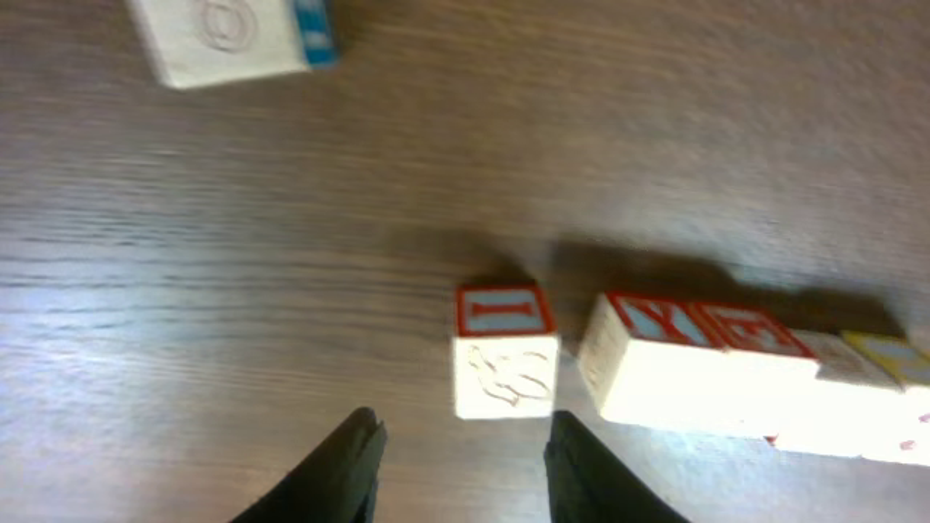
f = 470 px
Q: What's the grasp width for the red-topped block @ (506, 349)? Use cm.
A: 3.0 centimeters.
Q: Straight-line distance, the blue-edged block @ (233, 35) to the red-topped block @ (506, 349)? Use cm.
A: 10.0 centimeters.
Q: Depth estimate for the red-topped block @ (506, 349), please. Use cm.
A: 13.3 centimeters.
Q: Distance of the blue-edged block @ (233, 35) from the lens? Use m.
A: 0.097 meters.
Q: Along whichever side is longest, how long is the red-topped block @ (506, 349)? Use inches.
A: 1.6 inches.
